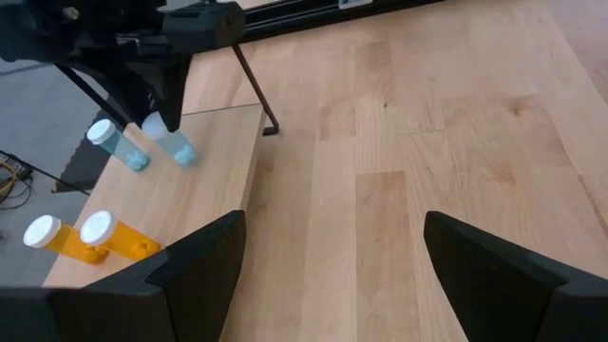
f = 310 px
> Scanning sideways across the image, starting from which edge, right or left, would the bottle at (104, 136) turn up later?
Right.
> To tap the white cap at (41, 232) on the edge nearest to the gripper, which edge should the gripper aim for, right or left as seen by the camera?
Right.
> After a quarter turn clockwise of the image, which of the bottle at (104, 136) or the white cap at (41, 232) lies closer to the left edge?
The white cap.
